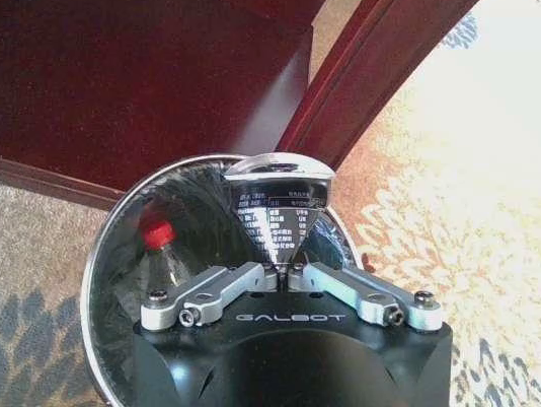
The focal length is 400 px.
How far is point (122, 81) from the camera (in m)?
0.599
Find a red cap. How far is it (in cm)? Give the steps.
Location: (159, 233)
Edges: (143, 239), (173, 231)
Span in the image = √((173 - 143)² + (239 - 231)²) = 31 px
True span ≈ 2.7 cm
Distance from the camera = focal length × true span / span in the image = 400 × 2.7 / 31 = 34.8 cm
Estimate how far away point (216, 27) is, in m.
0.722
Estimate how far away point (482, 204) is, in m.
0.878
